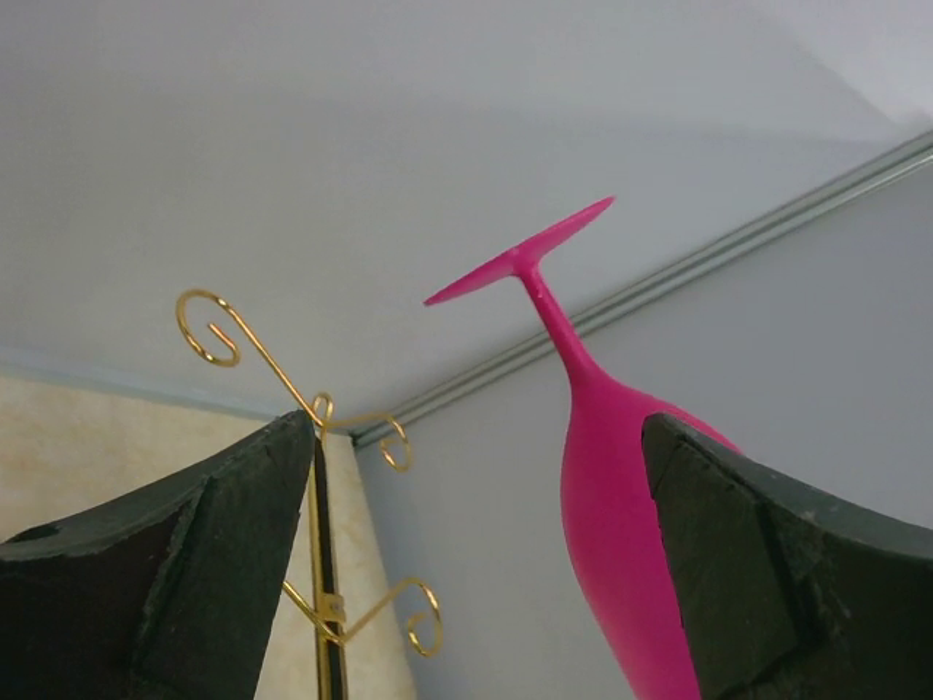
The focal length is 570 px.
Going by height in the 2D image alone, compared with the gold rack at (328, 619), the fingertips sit higher.
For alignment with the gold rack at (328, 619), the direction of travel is left.
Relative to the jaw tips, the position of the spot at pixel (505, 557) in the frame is lower.
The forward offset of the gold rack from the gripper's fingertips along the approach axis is 1.0 cm.
